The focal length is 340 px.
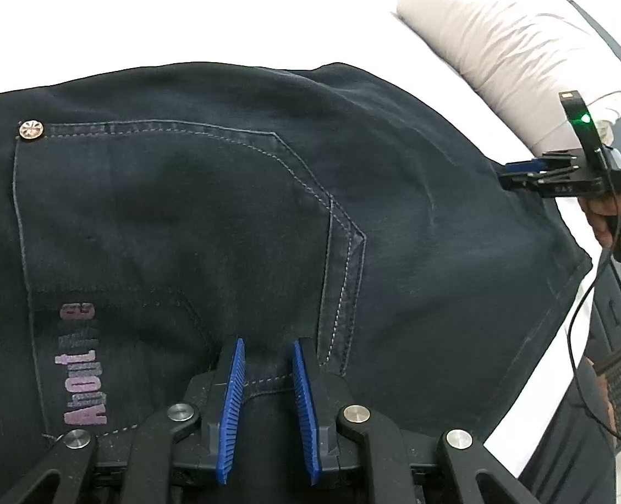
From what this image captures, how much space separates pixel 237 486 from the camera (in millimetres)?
100

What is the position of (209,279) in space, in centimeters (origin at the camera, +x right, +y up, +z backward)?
(-3.9, -1.1, -13.1)

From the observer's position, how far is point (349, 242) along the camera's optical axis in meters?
0.168

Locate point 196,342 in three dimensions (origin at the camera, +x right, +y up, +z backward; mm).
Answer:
(-43, -34, -121)

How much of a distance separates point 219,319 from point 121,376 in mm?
44

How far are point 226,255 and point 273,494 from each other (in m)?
0.096

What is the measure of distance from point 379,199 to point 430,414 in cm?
11.7

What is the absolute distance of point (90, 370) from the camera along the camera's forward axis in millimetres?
98

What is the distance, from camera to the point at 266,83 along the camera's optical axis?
0.602ft

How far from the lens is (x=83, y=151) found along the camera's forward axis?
0.408 ft

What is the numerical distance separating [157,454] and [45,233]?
0.093 m

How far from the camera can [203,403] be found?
8.3cm

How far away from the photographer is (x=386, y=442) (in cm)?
6.9

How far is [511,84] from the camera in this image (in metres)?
0.595

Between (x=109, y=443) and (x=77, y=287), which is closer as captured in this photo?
(x=109, y=443)

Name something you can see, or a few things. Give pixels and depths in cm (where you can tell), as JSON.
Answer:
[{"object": "metal rivet", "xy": [31, 129], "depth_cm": 11.5}, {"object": "black cable", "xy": [571, 348]}, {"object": "rolled beige duvet", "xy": [514, 28], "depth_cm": 51.2}]

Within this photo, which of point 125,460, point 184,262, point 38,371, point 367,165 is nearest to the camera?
point 125,460

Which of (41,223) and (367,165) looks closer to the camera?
(41,223)
